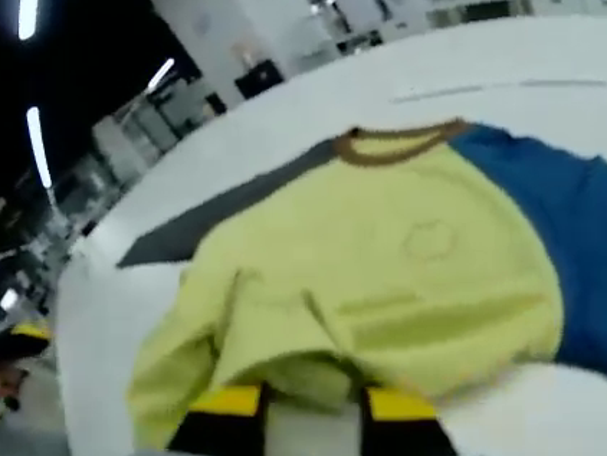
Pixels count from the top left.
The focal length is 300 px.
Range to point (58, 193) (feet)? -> 13.6 ft
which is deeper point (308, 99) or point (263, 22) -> Point (263, 22)
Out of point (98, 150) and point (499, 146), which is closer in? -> Point (499, 146)
